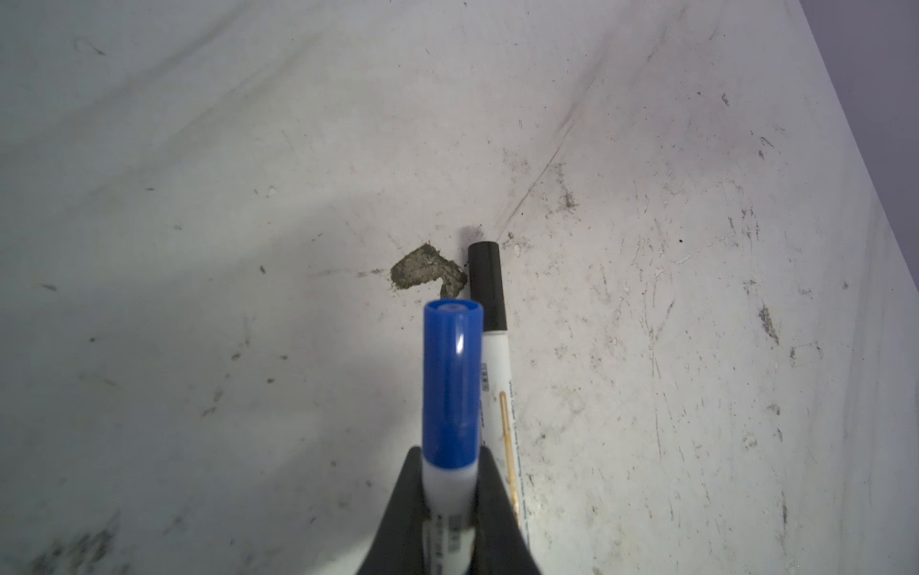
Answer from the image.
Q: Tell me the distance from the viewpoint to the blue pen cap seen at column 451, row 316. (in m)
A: ~0.068 metres
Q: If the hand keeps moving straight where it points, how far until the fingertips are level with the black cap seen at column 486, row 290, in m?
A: ~0.052 metres
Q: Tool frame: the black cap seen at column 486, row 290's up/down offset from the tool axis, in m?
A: Up by 0.027 metres
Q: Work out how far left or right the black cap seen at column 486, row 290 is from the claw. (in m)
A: Right by 0.015 metres
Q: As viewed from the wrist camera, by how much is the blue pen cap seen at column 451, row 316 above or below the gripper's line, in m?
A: Up by 0.051 metres
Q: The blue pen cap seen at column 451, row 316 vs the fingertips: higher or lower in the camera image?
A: Higher
